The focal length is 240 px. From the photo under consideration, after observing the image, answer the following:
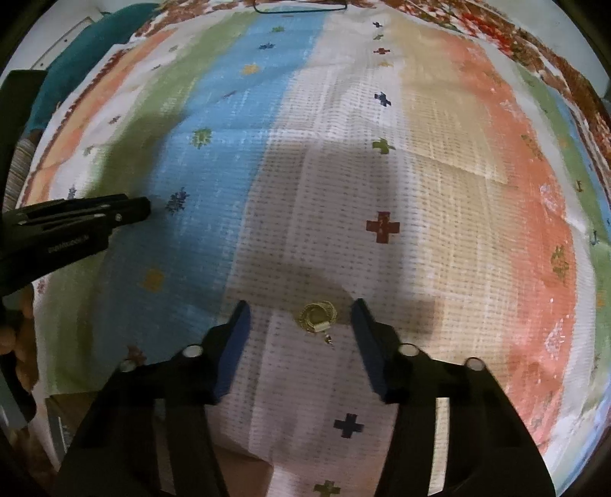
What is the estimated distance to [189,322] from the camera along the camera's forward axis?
125mm

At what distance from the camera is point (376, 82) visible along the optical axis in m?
0.167

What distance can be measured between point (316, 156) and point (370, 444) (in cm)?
18.2

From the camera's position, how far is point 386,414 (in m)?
0.100

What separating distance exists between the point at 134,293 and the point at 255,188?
11.4 cm

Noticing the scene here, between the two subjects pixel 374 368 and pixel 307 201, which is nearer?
pixel 374 368

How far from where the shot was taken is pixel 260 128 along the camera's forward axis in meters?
0.159

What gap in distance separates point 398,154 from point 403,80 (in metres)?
0.108

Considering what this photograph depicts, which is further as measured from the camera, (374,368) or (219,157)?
(219,157)

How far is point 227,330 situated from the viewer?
0.295 feet

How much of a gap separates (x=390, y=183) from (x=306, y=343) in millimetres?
107

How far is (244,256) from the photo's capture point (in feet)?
0.437

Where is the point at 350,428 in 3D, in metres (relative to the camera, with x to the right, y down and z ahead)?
(0.025, 0.098, 0.100)

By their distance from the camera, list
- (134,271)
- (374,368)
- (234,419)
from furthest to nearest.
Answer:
(134,271), (234,419), (374,368)

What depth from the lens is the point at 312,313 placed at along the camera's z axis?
4.76 inches

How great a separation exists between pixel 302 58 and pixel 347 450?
0.334 m

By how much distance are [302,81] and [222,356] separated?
0.708ft

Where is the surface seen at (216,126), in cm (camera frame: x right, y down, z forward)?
(-7.3, -10.2, 16.6)

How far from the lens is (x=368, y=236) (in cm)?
13.0

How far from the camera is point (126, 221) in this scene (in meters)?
0.129

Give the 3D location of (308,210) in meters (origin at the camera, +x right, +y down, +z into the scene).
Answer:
(0.002, -0.023, 0.137)

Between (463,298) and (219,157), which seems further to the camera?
(219,157)

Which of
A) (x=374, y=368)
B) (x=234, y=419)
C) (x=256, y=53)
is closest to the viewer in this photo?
(x=374, y=368)
